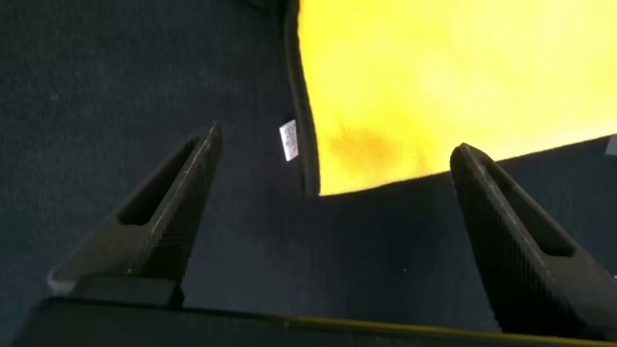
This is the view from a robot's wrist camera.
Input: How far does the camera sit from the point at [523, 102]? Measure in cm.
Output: I'd say 21.2 cm.
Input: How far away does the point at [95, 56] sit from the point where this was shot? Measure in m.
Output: I'd say 0.179 m.
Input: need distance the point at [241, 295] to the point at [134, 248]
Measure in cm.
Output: I get 16.7 cm.
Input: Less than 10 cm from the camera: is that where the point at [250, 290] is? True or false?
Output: false
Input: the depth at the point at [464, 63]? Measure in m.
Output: The depth is 0.203 m.
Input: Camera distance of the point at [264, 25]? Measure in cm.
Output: Roughly 18.9 cm.
